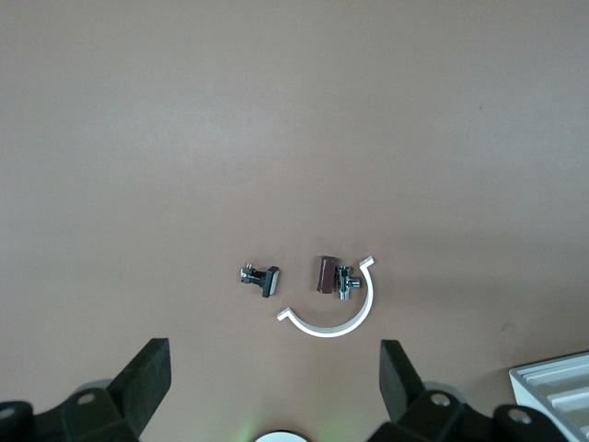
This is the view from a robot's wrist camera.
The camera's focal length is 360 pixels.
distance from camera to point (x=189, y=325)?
Approx. 66.9 cm

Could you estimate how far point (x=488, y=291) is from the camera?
Approx. 62.6 cm

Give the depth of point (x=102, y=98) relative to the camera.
Approx. 61.9 cm

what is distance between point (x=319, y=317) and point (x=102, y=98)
Approx. 54.7 cm

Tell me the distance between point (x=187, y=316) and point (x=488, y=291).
Approx. 54.7 cm

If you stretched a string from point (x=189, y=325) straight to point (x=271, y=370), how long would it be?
Approx. 17.6 cm

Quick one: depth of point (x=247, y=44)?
Approx. 59.2 cm

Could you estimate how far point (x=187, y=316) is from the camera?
Approx. 66.6 cm

